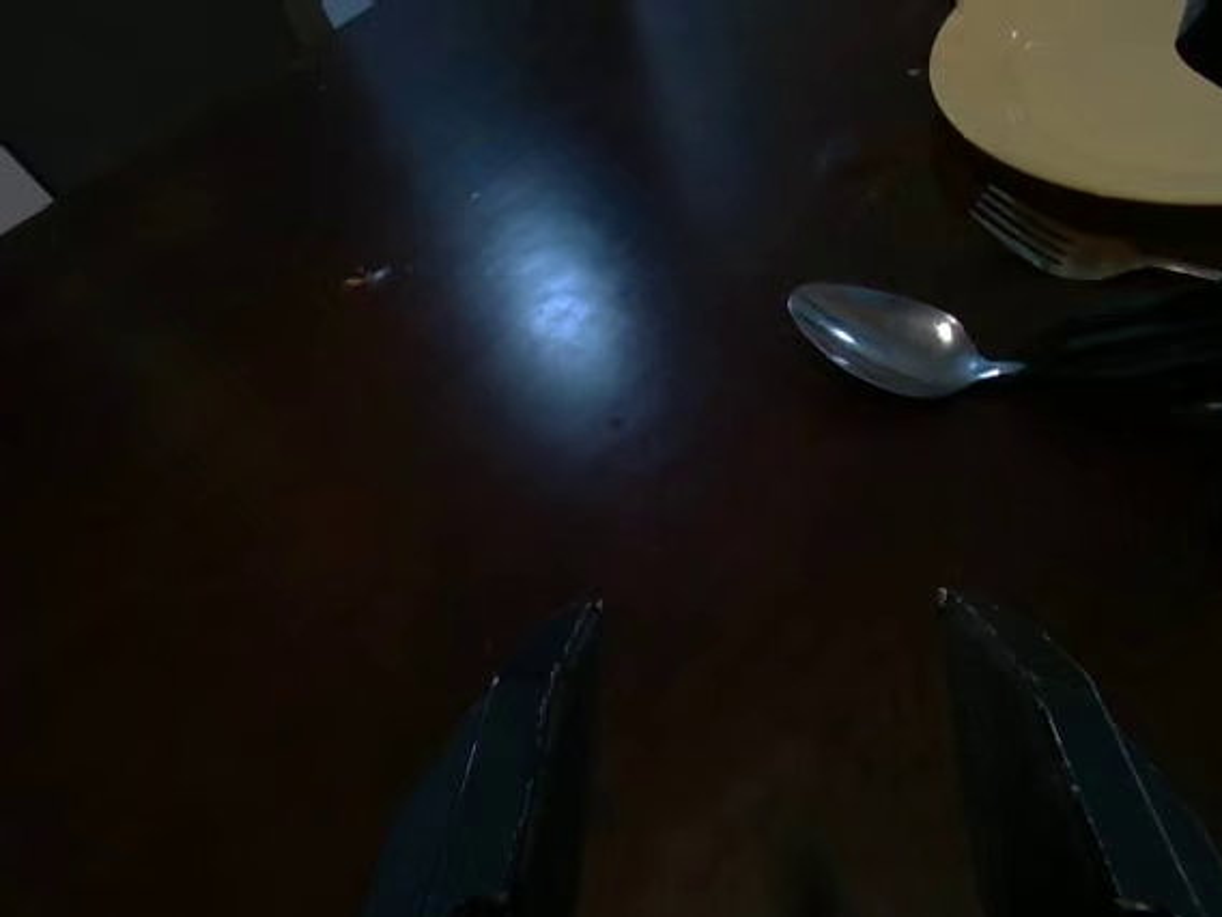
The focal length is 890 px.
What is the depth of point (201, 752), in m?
0.251
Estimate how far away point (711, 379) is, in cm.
29.5
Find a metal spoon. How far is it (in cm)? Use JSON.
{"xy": [896, 343], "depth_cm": 26.5}
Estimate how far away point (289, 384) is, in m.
0.352
